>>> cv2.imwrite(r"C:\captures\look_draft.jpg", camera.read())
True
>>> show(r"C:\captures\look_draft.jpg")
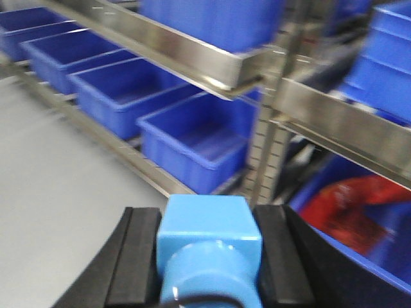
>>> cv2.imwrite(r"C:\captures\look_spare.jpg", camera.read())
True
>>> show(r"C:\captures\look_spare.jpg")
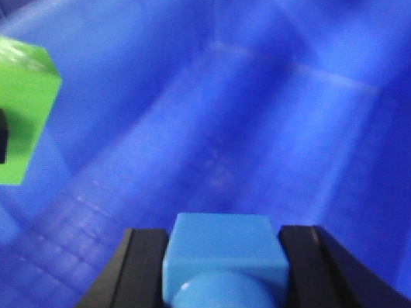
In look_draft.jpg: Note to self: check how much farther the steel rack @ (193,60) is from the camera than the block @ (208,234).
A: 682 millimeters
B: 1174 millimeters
A
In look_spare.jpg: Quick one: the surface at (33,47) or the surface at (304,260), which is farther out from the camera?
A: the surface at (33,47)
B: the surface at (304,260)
A
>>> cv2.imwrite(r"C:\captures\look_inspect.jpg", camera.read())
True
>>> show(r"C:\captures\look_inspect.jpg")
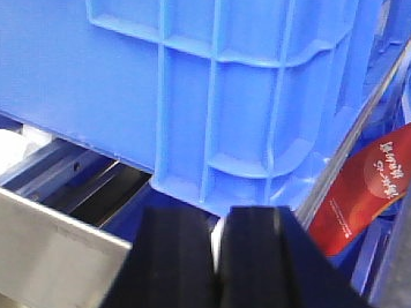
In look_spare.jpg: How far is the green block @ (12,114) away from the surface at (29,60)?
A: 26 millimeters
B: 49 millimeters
A
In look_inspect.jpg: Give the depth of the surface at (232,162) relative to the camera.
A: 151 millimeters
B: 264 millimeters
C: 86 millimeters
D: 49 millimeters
B
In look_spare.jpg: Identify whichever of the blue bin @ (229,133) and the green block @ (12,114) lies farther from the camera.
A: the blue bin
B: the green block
A
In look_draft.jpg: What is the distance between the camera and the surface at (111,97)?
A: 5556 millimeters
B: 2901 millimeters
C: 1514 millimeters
C
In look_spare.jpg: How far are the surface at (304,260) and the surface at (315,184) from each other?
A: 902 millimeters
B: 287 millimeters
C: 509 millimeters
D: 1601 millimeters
B
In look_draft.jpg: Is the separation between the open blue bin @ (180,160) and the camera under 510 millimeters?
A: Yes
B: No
B
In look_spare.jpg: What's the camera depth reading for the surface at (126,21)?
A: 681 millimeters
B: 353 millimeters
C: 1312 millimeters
B
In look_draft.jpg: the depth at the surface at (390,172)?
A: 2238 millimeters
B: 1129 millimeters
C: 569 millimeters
C
